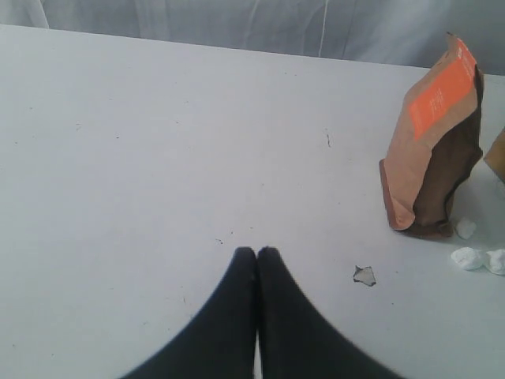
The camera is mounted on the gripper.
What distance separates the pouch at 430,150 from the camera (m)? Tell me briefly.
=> 0.337m from the camera.
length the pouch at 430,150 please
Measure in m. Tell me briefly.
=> I'd guess 0.177m.
